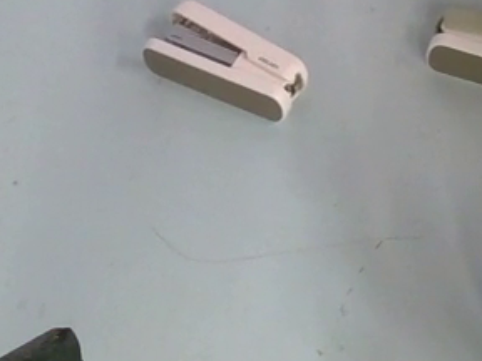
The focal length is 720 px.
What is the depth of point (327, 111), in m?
0.475
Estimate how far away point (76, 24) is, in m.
0.502
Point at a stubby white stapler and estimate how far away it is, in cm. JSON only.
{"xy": [210, 55], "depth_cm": 46.4}
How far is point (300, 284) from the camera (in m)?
0.425
